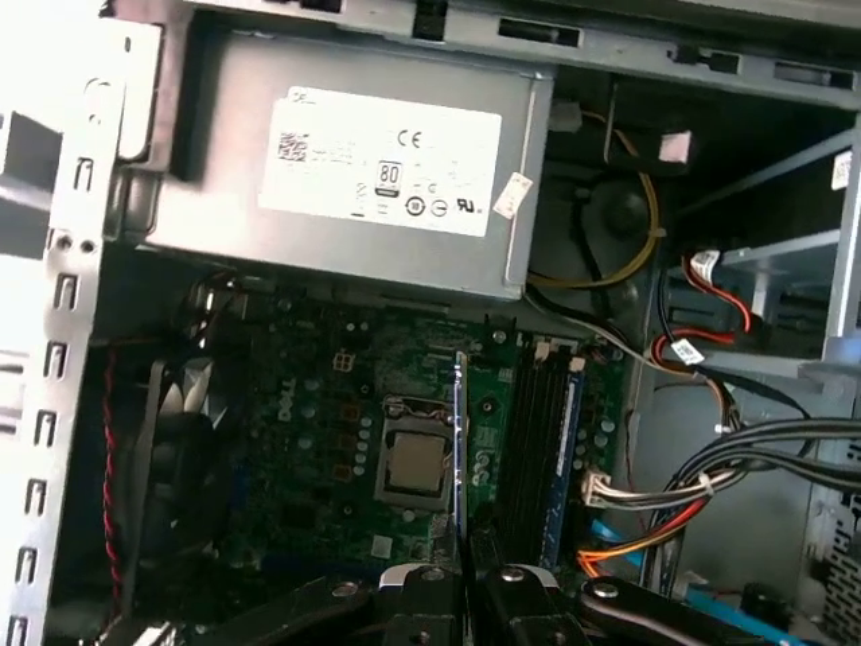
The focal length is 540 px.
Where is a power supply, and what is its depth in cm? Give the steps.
Position in the image: (363, 162)
Opposite edges: (187, 132), (531, 184)
Apparent size = sqrt((531 - 187)^2 + (184 - 132)^2) = 348 px
True size ≈ 11.9 cm
Depth = focal length * true size / apparent size = 540 * 11.9 / 348 = 18.5 cm
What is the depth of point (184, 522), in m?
0.234
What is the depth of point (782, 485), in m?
0.347
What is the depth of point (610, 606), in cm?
9.8
